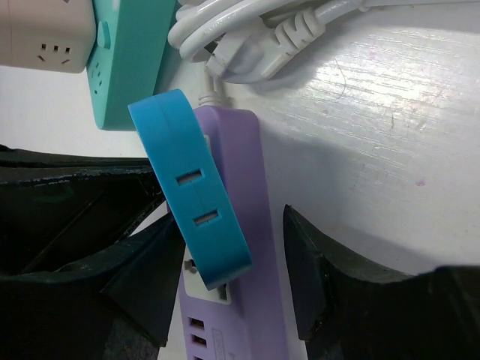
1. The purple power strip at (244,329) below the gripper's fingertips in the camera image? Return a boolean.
True.
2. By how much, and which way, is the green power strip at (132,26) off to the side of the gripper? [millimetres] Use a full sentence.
The side offset from the fingertips to the green power strip at (132,26) works out to 53 millimetres left.
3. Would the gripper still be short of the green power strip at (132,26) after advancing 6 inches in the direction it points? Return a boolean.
false
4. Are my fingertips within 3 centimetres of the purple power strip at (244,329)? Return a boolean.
false
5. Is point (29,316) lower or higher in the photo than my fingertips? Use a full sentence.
Point (29,316) is lower in the photo.
